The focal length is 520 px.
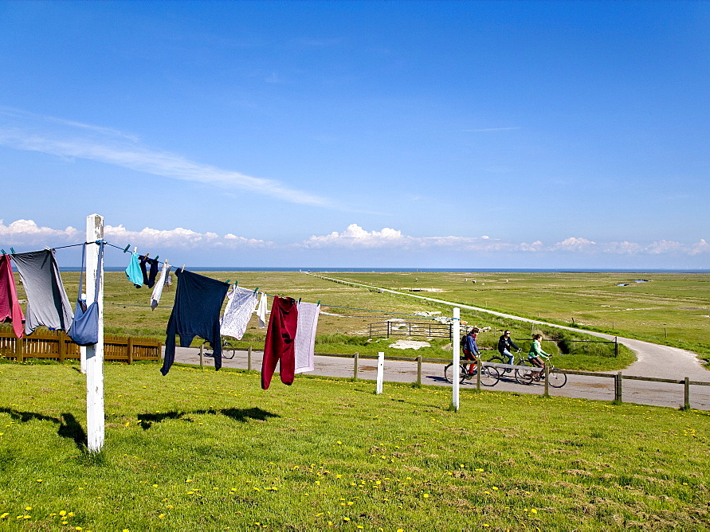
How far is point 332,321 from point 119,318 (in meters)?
21.4

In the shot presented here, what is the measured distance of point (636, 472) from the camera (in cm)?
839

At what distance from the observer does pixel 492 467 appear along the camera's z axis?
8.44 m

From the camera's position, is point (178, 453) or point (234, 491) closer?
point (234, 491)

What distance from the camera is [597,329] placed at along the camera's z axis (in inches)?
1712

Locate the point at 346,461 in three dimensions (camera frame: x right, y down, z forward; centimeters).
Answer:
(-14, 322, 847)

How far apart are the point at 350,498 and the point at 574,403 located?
1253 centimetres

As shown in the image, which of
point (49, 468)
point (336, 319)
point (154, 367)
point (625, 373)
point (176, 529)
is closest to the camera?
point (176, 529)

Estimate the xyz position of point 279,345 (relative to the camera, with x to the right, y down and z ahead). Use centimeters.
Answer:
(-174, 183, 1193)

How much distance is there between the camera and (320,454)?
29.0 feet

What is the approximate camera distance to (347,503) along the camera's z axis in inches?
267

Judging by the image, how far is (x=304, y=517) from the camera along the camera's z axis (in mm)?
6350

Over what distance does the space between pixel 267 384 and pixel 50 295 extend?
4742 mm

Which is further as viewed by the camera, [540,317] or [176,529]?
[540,317]

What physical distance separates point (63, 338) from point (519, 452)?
1899cm

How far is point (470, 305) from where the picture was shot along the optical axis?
231 ft

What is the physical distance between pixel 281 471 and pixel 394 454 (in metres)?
2.11

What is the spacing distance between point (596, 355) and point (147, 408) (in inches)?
1040

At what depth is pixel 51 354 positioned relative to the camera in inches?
836

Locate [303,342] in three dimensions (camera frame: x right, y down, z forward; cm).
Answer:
(-123, 184, 1231)

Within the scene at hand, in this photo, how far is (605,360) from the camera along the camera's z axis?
91.5 ft

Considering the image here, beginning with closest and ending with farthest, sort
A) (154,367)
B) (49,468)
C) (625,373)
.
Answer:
(49,468), (154,367), (625,373)

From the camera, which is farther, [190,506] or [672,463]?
[672,463]
